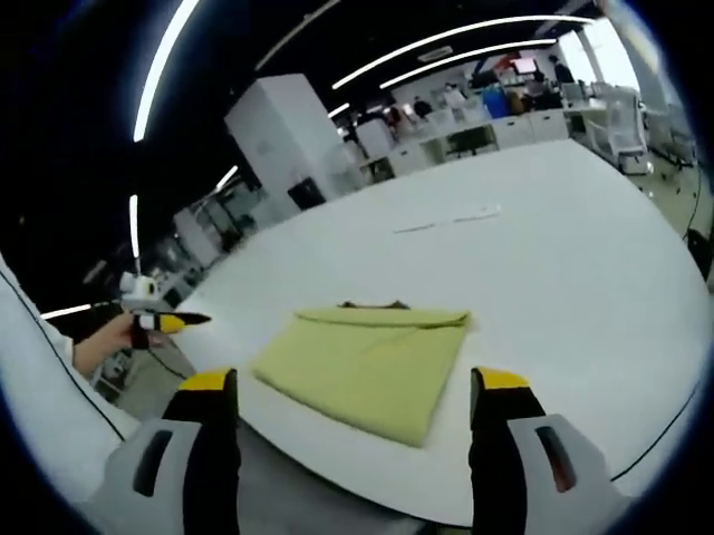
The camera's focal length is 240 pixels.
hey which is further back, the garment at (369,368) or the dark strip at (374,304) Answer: The dark strip is deeper.
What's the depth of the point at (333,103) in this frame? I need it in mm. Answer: It's about 5919mm away.
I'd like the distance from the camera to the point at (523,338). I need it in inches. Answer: The point at (523,338) sits about 9.0in away.
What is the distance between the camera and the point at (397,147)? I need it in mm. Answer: Looks like 2286mm.
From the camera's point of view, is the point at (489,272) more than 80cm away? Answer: no
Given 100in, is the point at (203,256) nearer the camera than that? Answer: no
